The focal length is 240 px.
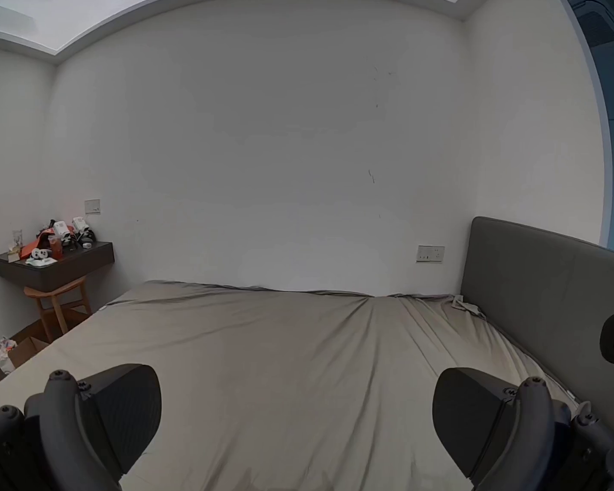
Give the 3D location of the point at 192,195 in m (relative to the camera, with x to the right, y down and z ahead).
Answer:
(-0.634, -0.280, 1.245)

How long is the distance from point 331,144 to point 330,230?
0.451 metres

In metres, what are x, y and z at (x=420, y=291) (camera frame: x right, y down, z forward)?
(0.686, 0.277, 1.362)

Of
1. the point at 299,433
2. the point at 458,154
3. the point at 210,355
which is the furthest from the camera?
the point at 458,154

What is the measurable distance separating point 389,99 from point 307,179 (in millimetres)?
644

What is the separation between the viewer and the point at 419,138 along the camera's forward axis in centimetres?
117.4

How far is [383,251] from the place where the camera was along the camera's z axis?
1311 millimetres

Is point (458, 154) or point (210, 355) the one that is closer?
point (210, 355)

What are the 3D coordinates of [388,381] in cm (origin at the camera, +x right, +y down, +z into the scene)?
(26.0, 42.6, 66.9)

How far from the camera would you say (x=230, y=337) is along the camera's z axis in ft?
2.856

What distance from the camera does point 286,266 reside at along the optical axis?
133.0cm

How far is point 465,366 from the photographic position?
2.292ft

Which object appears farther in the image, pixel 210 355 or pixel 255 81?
pixel 255 81

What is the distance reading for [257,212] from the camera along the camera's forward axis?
1267 mm

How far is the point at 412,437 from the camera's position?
1.467 ft

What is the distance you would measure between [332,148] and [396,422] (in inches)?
46.90

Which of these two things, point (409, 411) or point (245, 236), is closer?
point (409, 411)

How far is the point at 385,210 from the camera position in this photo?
1.264 m

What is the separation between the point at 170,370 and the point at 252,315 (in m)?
0.468

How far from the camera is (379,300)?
1296mm

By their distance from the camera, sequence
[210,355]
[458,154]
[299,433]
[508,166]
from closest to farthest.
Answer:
[299,433], [210,355], [508,166], [458,154]

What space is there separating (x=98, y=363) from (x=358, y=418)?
860mm

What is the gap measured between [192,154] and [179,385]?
1.136 meters
